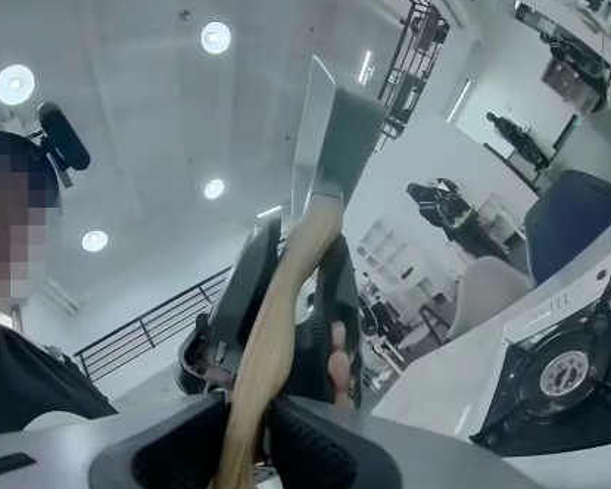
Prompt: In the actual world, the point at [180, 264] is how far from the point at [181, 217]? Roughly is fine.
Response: They're about 1.1 m apart.

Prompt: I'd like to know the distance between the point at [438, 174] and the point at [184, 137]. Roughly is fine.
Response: roughly 4.5 m

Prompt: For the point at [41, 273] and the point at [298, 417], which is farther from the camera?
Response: My answer is the point at [41, 273].

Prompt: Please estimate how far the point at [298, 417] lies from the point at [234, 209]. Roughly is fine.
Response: It comes to 6.1 m.

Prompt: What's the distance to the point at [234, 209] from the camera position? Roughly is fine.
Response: 5.8 m.

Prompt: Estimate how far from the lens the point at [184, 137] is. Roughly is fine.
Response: The camera is 3.9 m from the point at [184, 137].

